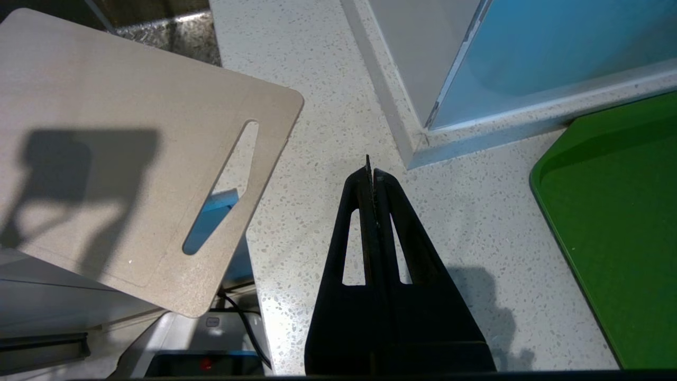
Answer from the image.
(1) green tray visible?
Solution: Yes.
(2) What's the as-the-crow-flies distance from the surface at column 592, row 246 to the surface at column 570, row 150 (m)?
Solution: Around 0.111 m.
